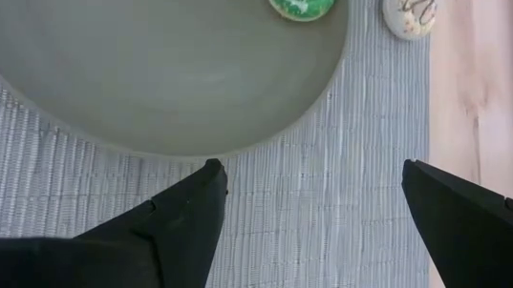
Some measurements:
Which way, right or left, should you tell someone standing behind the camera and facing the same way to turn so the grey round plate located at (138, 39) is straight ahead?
Left
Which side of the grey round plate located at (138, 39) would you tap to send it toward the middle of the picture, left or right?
Left
